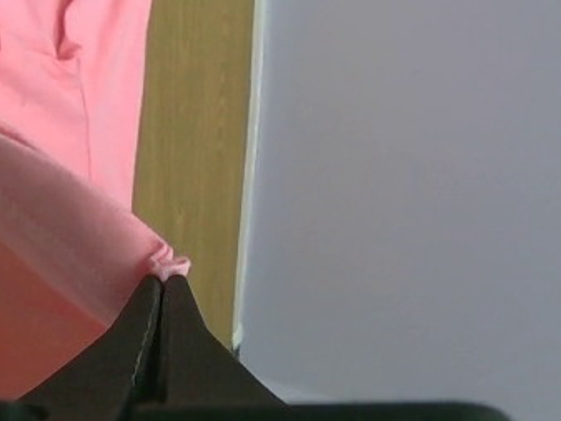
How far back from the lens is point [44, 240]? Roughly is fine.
15cm

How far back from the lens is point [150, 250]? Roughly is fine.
15cm

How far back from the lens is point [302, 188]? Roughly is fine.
76cm

